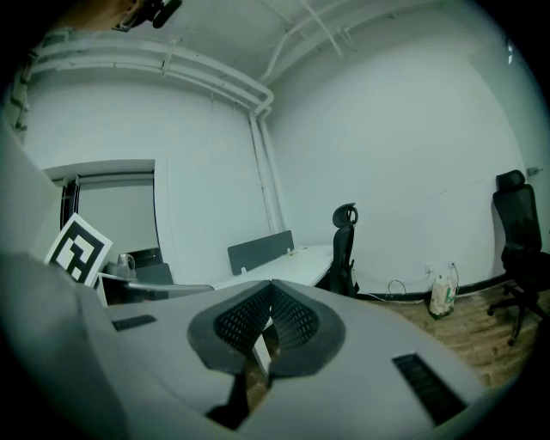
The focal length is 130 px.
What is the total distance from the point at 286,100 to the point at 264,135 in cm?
69.1

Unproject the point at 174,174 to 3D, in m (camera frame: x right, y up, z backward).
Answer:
(-0.779, 0.355, -0.882)

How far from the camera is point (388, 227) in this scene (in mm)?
1012

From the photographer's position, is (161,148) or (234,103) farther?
(234,103)

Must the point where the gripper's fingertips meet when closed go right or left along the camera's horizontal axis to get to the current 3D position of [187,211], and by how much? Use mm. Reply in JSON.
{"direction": "left", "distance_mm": 648}

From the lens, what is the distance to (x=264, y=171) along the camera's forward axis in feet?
5.11

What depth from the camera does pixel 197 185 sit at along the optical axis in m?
1.01

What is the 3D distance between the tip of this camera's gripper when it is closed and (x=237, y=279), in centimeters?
94.9

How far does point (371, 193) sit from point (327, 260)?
805 mm

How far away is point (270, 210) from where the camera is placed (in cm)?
147.8

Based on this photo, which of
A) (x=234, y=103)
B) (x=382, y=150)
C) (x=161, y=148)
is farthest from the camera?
(x=234, y=103)

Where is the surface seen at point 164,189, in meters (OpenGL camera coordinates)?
(-0.807, 0.216, -0.812)

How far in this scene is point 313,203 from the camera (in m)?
1.50

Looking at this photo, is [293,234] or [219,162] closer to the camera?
[219,162]

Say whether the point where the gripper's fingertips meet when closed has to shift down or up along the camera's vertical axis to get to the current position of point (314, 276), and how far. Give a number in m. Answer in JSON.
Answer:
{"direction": "down", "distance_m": 0.299}

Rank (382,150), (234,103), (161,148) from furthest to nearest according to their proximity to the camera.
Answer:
(234,103) > (382,150) > (161,148)

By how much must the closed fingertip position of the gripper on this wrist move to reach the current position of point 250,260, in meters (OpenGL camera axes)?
(-0.178, -0.312, -0.978)

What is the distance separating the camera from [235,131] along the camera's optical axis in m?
1.43

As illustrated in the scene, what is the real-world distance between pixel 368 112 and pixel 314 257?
1596mm

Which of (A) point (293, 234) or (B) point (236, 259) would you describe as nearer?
(B) point (236, 259)

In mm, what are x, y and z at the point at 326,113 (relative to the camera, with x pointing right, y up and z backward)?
(656, 1249, -1256)

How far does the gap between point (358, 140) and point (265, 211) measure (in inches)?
50.64

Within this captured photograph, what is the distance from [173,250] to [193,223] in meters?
0.26

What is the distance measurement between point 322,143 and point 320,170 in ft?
1.05

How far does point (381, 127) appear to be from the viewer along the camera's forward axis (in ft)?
3.02

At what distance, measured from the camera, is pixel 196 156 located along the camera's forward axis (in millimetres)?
1036

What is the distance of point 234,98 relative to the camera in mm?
1349
